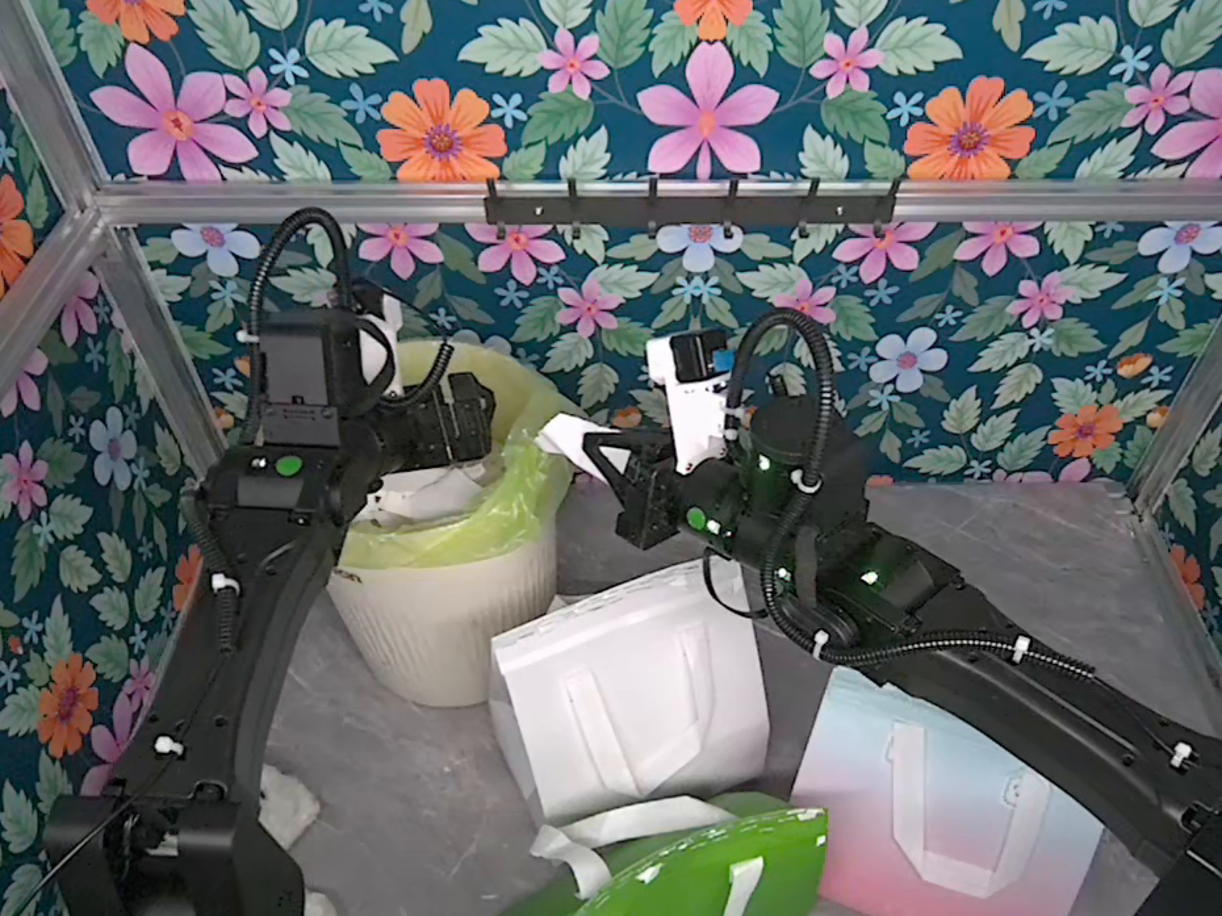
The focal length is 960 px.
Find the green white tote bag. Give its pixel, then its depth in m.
(649, 907), 0.683 m
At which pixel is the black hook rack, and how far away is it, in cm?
(498, 210), 93.5 cm
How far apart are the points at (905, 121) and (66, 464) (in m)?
0.88
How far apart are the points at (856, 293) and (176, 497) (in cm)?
83.7
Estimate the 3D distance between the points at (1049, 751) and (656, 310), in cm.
71.4
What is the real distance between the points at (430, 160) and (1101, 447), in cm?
87.1
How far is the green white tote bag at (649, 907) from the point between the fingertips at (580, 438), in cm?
34.5
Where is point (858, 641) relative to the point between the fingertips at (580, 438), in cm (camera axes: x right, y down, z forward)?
17.6, 14.3, -14.6
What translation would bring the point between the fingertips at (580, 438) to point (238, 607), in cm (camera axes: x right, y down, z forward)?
-17.3, 12.1, -20.0
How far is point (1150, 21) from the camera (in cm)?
83.6
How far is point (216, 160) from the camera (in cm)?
93.1
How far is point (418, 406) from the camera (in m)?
0.72
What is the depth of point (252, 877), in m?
0.48
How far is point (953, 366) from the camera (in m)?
1.13
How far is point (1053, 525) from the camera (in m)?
1.20
